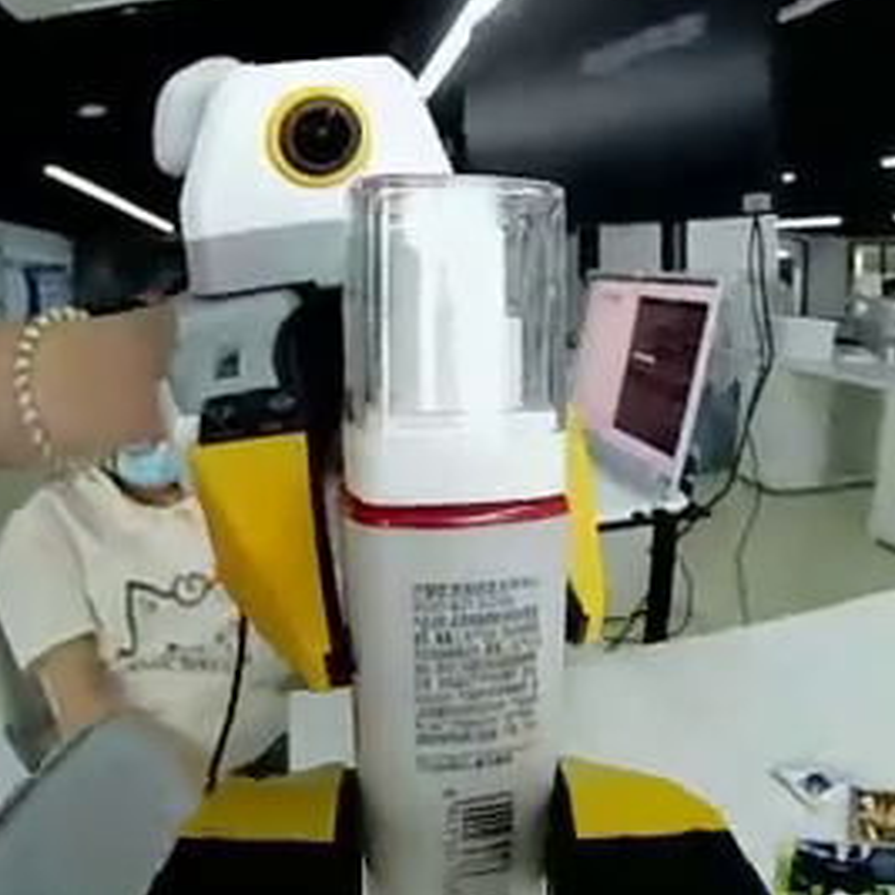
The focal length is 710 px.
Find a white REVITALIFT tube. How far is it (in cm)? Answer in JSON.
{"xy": [457, 256], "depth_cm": 8.2}
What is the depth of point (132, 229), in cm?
490.9
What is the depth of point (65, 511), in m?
0.818
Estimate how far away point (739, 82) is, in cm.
52.9
